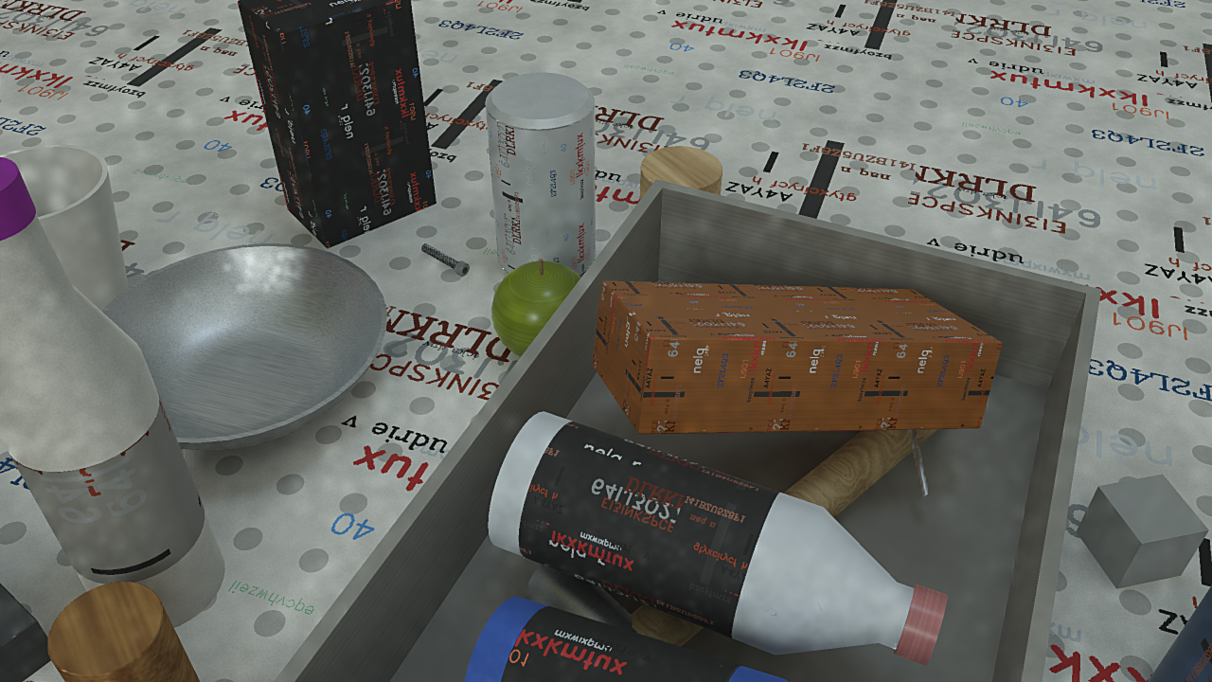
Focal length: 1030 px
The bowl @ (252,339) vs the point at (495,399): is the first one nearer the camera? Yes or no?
No

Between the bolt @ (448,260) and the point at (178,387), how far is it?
It's about 186 mm.

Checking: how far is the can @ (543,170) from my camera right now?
Roughly 618 mm from the viewpoint.

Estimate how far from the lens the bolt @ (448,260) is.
It's 689 mm away.

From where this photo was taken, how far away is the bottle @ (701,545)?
Roughly 421 mm.

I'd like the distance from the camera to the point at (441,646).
Depth: 477 mm.

